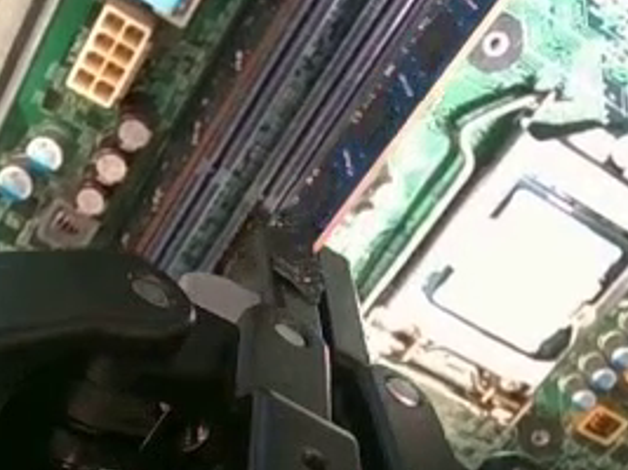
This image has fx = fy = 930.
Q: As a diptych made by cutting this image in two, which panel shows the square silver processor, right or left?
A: right
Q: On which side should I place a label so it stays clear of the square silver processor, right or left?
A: left
